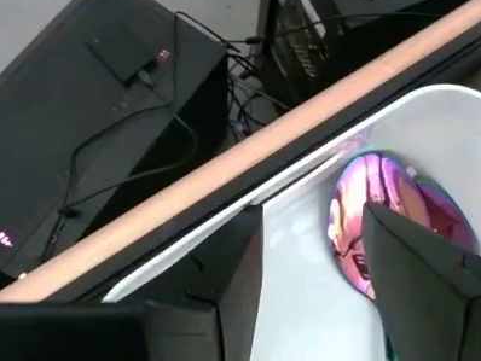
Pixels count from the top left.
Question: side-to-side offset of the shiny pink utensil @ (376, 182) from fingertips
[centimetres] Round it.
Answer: For the shiny pink utensil @ (376, 182): 3 cm right.

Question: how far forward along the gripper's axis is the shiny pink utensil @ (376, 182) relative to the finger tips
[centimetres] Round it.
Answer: I'd say 4 cm.

